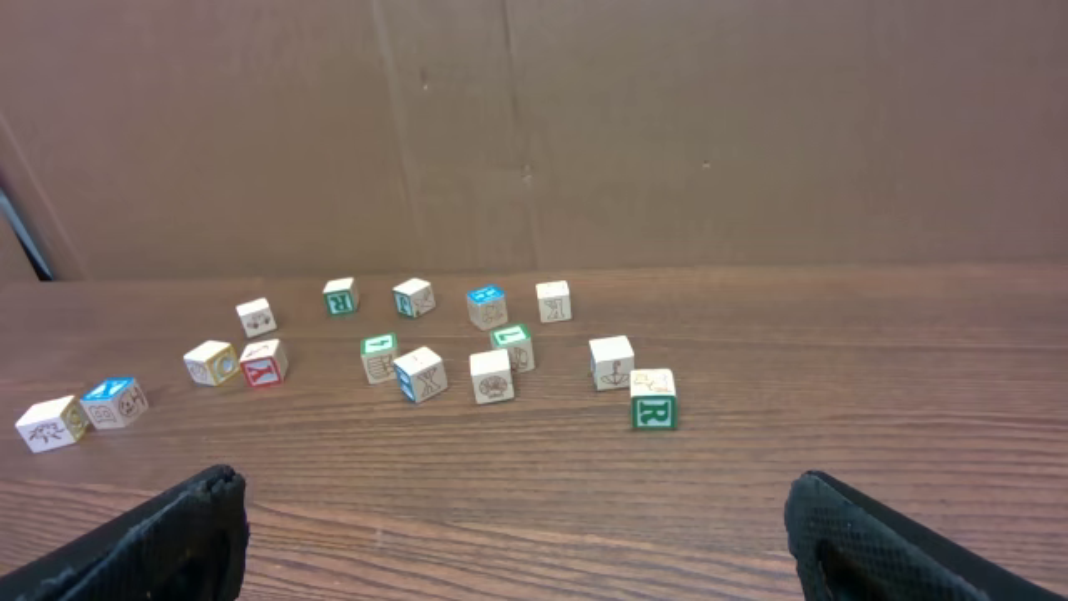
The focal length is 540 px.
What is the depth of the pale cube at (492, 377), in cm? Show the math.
Real size ~ 3.7 cm
Opposite edges: (488, 353), (496, 400)
Size in the image = sqrt((496 - 488)**2 + (400 - 353)**2) = 48 px
Depth = focal length * real size / size in the image = 540 * 3.7 / 48 = 41.6 cm
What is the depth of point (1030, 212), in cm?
50.2
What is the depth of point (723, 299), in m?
0.527
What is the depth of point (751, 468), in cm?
33.0
